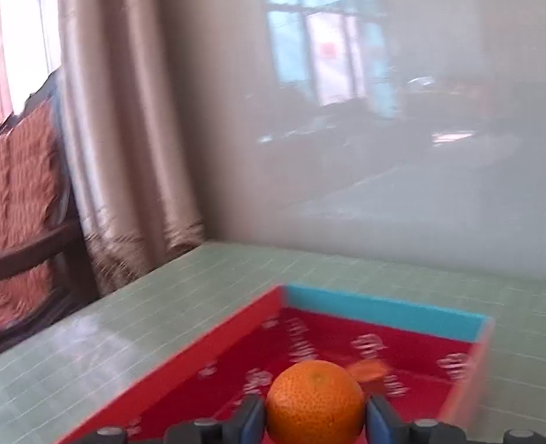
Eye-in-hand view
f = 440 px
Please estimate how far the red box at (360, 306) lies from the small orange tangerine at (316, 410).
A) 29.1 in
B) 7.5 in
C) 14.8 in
B
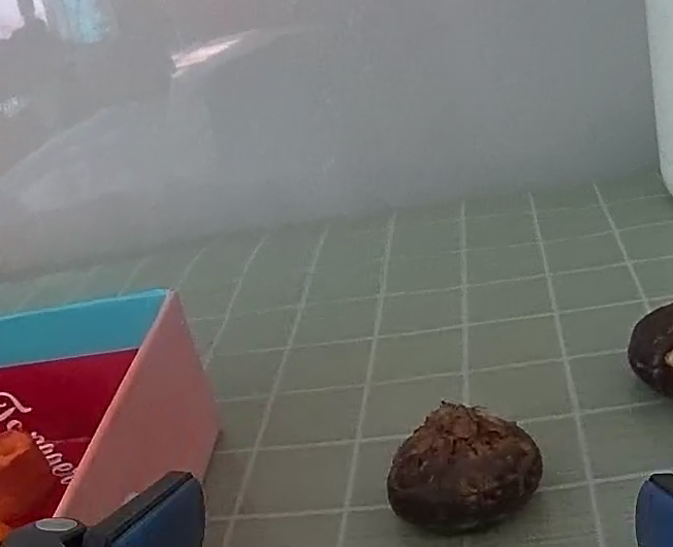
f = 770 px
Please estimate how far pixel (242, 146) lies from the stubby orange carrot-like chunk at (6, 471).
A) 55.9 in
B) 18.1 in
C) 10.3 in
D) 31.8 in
C
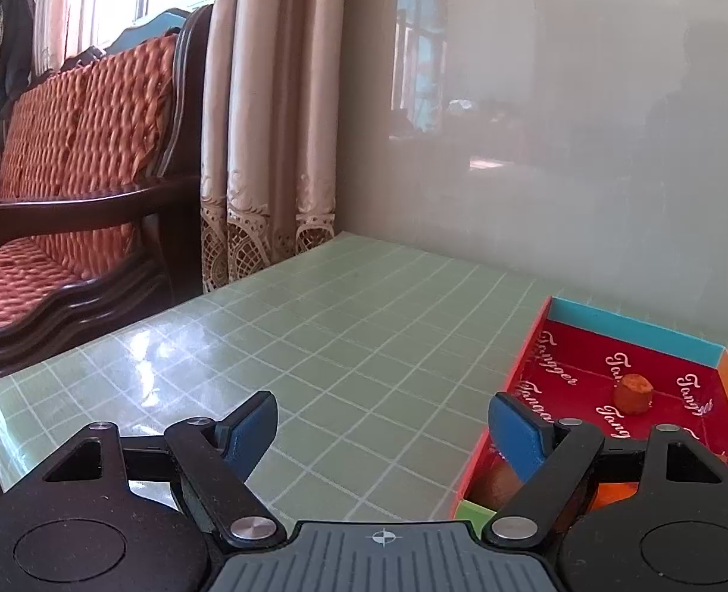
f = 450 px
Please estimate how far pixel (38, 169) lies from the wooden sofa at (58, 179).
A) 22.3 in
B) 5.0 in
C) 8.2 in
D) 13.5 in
C
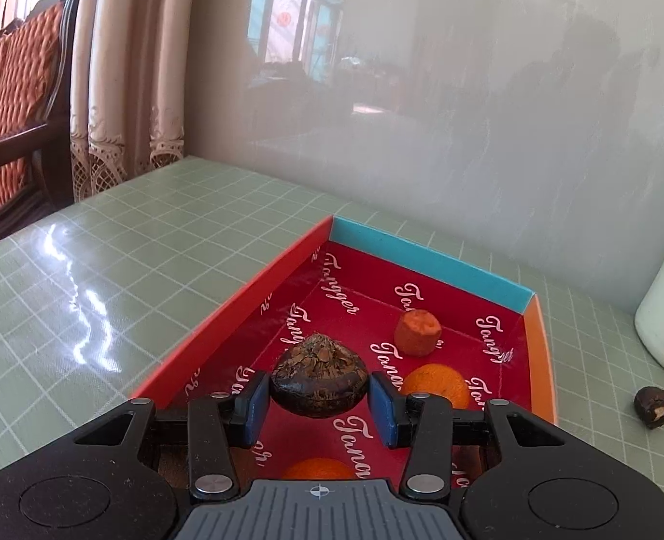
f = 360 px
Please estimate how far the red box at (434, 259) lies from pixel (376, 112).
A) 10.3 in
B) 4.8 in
A
